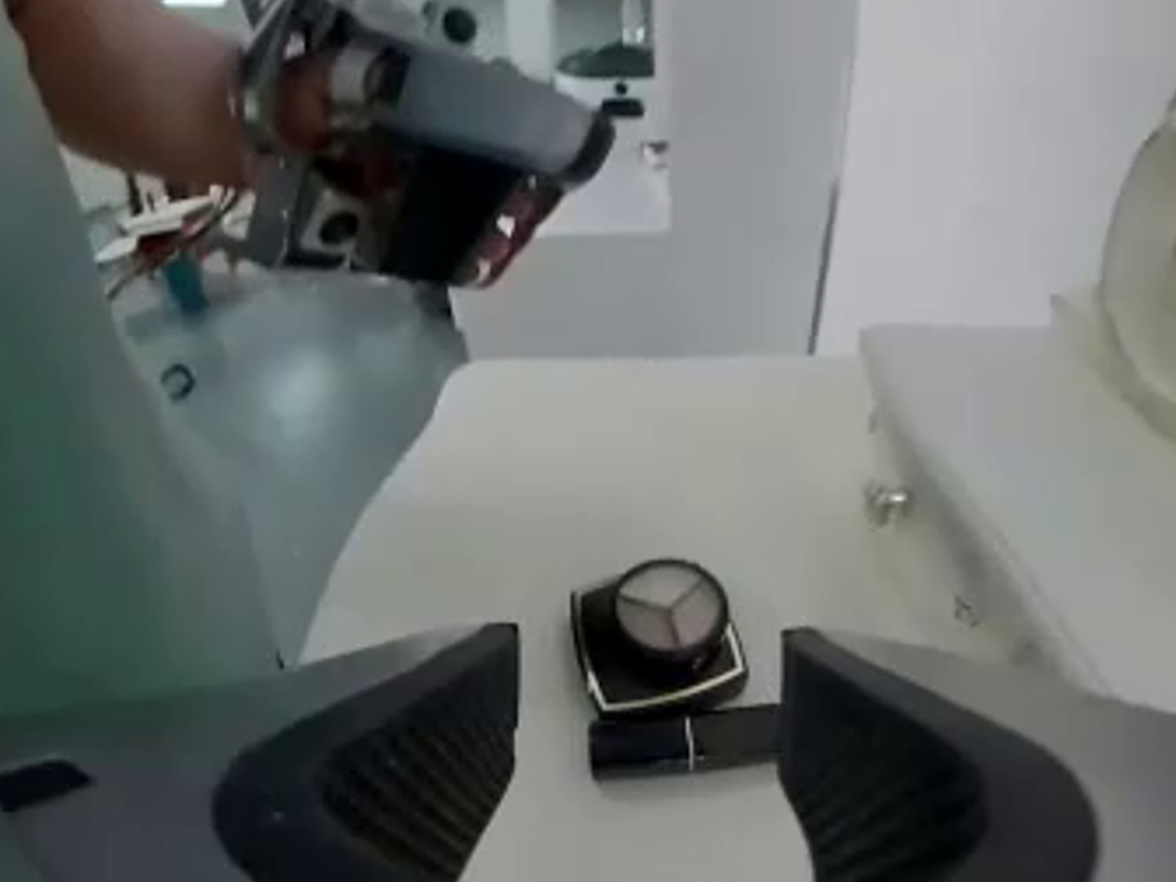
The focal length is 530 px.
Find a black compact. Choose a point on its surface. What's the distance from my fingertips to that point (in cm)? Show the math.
Where the fingertips would meet: pixel (599, 624), depth ~ 10.7 cm
Black compact: pixel (656, 645), depth ~ 19.0 cm
Ahead = object depth - fingertip depth = 19.0 - 10.7 = 8.3 cm
Right of the fingertips ~ 1.6 cm
Down from the fingertips ~ 5.1 cm
Distance = sqrt(ahead**2 + right**2 + down**2) = sqrt(8.3**2 + 1.6**2 + 5.1**2) = 9.9 cm
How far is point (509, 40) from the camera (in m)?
2.498
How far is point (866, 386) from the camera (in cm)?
39.8
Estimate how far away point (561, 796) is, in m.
0.168
